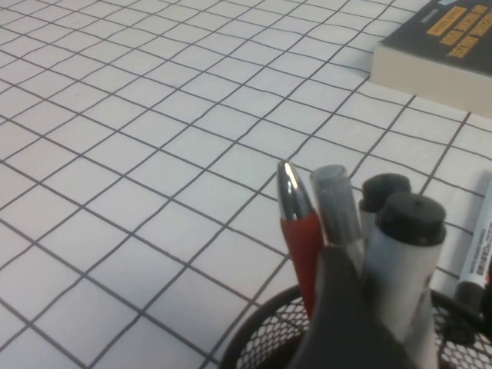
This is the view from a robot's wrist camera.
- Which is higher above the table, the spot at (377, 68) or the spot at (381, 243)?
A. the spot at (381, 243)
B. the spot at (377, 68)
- A. the spot at (381, 243)
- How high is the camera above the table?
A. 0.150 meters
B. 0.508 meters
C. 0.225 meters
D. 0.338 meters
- C. 0.225 meters
